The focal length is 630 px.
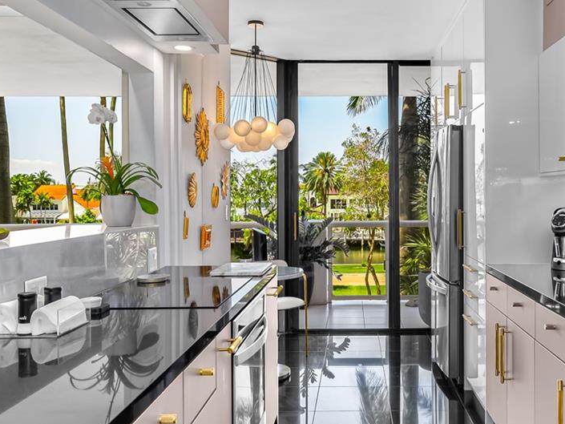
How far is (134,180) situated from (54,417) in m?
2.29

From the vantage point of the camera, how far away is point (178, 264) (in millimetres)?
3878

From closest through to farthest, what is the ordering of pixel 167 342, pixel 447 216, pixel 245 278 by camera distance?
pixel 167 342
pixel 245 278
pixel 447 216

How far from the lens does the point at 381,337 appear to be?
588cm

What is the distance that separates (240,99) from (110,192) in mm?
3151

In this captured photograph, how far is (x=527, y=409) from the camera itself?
2637mm

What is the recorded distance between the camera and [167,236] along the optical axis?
3729 mm

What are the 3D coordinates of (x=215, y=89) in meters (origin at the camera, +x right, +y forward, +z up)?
(-0.50, 5.02, 0.97)

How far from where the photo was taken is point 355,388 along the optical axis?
436 cm

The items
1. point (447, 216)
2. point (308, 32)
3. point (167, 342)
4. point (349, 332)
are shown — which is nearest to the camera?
point (167, 342)

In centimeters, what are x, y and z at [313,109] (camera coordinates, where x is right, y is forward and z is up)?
(32, 615, 101)

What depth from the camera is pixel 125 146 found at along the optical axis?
11.8 ft

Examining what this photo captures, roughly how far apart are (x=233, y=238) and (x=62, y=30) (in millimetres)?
3890

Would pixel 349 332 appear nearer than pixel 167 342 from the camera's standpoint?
No

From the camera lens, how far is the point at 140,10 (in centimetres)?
271

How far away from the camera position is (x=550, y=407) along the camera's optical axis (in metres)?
2.33

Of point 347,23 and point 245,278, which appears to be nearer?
point 245,278

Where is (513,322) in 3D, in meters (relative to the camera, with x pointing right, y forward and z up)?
(1.11, 2.91, -0.53)

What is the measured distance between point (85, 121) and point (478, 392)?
2.84 metres

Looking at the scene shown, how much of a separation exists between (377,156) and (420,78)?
0.87 m

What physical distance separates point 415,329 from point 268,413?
3.15 m

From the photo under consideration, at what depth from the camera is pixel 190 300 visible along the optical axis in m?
2.34
